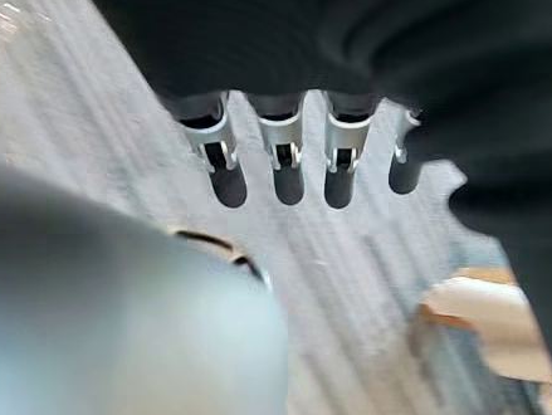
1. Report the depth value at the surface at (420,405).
674 mm.
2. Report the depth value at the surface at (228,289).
106 mm.
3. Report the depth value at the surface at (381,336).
651 mm.
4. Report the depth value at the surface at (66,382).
68 mm.
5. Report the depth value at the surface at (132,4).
73 mm.
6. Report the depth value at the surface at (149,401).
78 mm.
